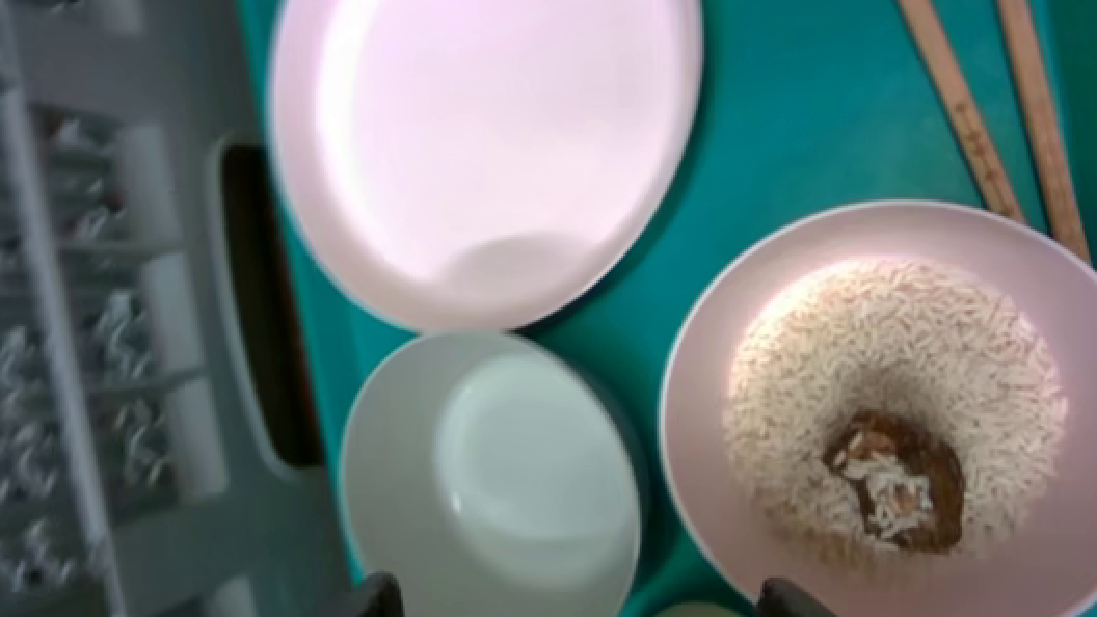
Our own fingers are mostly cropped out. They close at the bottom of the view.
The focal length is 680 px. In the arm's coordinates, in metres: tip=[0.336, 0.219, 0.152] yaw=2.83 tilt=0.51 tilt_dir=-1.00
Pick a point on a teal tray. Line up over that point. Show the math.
Teal tray: pixel (823, 131)
Where the gripper would land: (745, 429)
Offset right in the image ≈ 0.019 m
Offset up in the image ≈ 0.097 m
Image right, in the arm's axes = (cos(yaw), sin(yaw)) = (cos(2.83), sin(2.83)) = (-0.952, 0.307)
Image up, in the arm's axes = (-sin(yaw), cos(yaw)) = (-0.307, -0.952)
Move = offset right × image right + offset up × image up = 0.019 × (-0.952, 0.307) + 0.097 × (-0.307, -0.952) = (-0.048, -0.087) m
Target = tip + move = (0.336, 0.219) + (-0.048, -0.087) = (0.288, 0.132) m
Length of the move = √((-0.048)² + (-0.087)²) = 0.099 m
Lined up before the move (within 0.02 m)? 0.099 ≥ 0.02, so no
